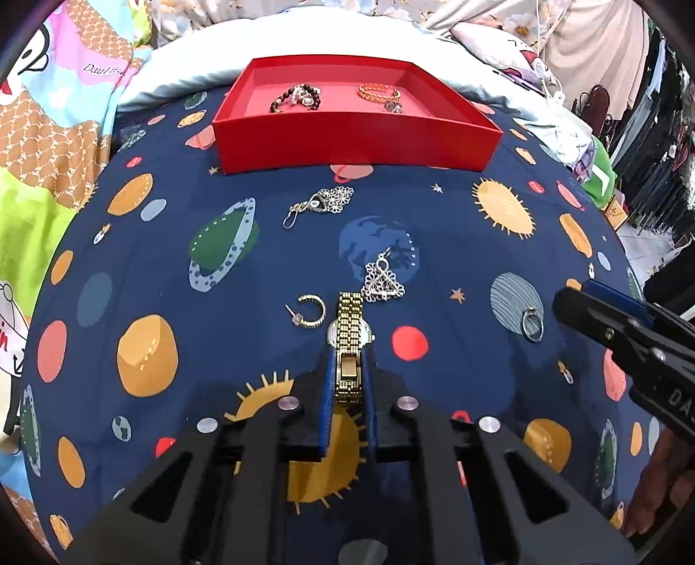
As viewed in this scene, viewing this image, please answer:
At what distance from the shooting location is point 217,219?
16.3 cm

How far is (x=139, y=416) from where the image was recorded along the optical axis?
9.5 cm

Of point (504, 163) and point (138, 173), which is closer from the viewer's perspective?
point (138, 173)

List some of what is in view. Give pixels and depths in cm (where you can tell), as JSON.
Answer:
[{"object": "silver filigree pendant", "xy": [385, 278], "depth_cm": 15.3}, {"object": "gold watch", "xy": [350, 343], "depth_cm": 12.7}, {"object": "red tray", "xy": [356, 144], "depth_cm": 18.5}, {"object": "gold hoop earring", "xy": [309, 312]}]

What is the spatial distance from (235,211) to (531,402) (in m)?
0.228

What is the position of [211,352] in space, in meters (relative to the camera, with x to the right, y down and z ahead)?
(-0.069, 0.036, 0.120)

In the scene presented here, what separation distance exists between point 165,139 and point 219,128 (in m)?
0.155

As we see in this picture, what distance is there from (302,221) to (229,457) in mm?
141

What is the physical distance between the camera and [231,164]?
178 mm

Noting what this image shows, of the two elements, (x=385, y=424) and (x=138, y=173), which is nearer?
(x=385, y=424)

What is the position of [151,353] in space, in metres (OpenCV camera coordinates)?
(-0.107, 0.039, 0.114)

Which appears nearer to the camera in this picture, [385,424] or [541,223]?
[385,424]

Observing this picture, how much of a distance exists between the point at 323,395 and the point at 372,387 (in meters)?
0.017

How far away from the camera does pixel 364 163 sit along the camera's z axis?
0.204 metres

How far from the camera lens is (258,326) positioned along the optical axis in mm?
131

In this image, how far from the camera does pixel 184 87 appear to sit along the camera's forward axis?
272 mm

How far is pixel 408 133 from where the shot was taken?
7.12 inches

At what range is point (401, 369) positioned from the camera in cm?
12.8
